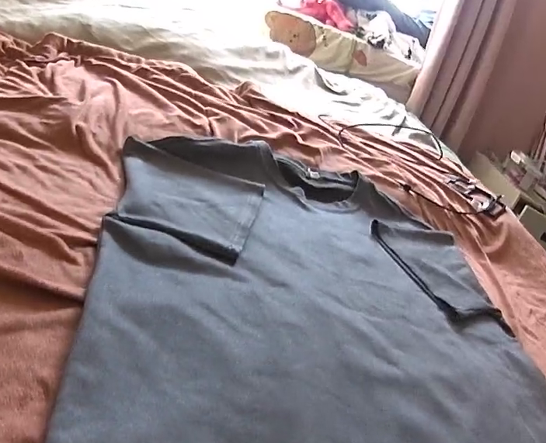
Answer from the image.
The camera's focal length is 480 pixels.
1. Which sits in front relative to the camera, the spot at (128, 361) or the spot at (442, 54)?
spot at (128, 361)
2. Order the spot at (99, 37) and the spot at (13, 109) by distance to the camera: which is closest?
spot at (13, 109)
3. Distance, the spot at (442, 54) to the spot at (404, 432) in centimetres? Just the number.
166.5
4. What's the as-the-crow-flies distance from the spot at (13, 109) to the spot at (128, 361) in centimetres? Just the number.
52.1
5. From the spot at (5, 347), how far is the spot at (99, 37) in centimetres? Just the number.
87.9
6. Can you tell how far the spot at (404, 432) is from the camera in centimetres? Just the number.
36.7
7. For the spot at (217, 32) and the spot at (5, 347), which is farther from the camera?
spot at (217, 32)
